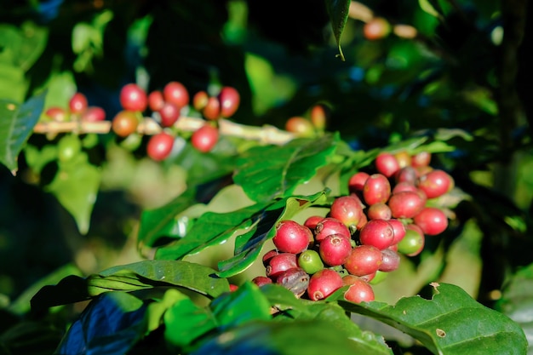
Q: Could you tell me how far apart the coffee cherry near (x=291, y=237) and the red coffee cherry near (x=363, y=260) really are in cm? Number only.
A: 3.1
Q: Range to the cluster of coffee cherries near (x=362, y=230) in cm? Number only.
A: 33.4
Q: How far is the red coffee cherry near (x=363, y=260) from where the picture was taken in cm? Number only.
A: 31.8
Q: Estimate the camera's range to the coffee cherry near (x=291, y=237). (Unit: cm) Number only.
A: 31.7
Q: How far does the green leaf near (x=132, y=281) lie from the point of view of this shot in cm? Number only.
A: 30.6
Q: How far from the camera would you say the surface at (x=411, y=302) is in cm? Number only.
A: 31.5
